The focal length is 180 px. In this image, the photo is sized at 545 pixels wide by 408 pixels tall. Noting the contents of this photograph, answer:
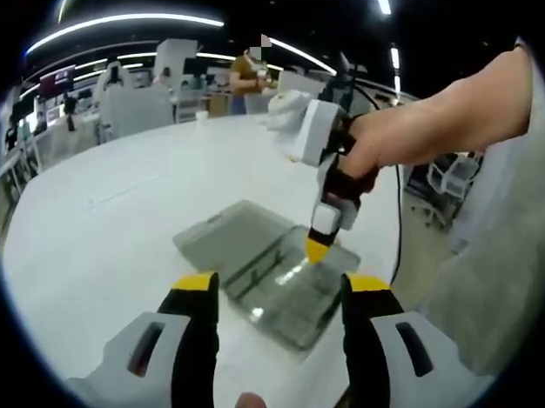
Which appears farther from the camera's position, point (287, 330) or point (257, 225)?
point (257, 225)

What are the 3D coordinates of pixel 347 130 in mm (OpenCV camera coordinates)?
(73, -71, 160)

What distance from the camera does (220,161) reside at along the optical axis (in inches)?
21.88

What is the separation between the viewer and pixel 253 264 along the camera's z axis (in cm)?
23.0

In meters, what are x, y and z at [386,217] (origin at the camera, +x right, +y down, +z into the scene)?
(0.303, 0.038, 0.424)

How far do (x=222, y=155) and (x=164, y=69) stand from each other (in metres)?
4.489

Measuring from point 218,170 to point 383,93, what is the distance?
204.35 inches

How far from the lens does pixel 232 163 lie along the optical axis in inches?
21.47

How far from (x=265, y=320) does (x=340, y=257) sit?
0.146 m

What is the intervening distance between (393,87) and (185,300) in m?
5.529

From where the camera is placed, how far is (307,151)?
16.2 centimetres

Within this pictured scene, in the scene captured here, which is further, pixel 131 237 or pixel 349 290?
pixel 131 237

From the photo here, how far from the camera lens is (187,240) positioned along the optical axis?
0.862 ft

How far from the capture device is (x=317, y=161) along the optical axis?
0.162 m

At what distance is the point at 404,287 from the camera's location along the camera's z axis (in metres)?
1.109

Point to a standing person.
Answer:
[245,76]

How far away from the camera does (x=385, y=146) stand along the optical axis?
4.90 inches

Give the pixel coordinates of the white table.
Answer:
(113, 211)
